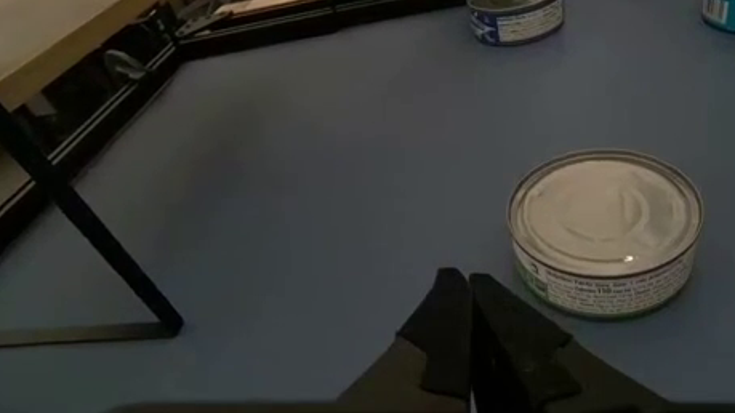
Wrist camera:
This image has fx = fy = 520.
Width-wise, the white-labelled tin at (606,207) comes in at 0.078 meters.
